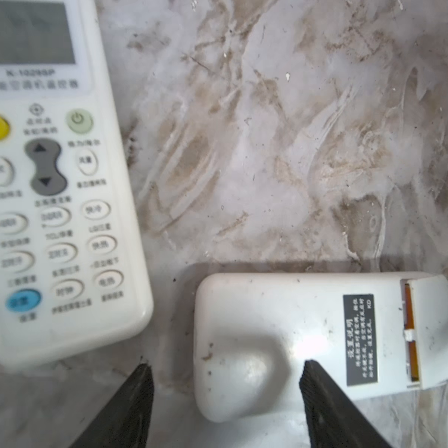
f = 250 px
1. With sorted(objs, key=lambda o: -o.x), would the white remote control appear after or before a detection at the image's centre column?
after
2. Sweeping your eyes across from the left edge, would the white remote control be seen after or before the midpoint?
before
